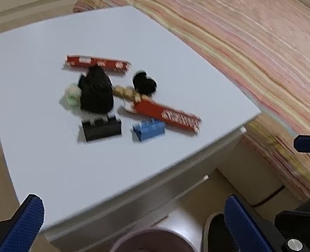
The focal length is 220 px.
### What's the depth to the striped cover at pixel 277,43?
0.757 m.

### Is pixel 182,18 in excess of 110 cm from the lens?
Nope.

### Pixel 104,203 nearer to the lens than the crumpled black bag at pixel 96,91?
Yep.

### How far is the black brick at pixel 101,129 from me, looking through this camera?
0.231 m.

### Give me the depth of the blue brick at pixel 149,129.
0.243 m.

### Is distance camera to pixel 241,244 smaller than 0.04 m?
Nope.

